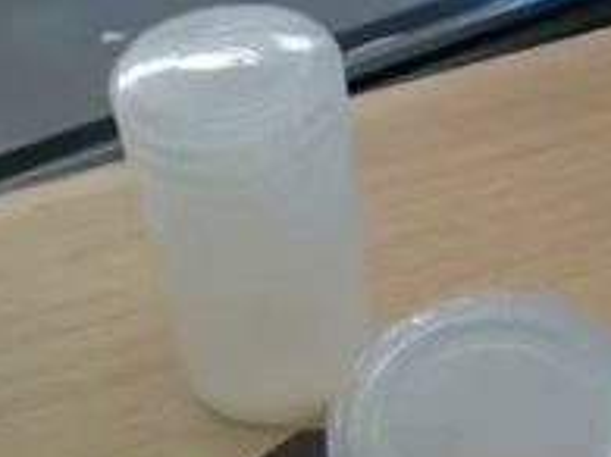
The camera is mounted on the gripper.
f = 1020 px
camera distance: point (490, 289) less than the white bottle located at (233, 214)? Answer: No.
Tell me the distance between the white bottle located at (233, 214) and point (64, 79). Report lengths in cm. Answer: 187.0 cm.
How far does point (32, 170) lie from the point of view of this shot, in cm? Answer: 174.1 cm.
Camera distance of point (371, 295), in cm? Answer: 18.6 cm.
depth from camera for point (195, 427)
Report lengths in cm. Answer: 16.8 cm.
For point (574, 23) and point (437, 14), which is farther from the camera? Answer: Point (437, 14).
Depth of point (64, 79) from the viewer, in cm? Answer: 194.1 cm.
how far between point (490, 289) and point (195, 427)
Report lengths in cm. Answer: 5.9 cm.
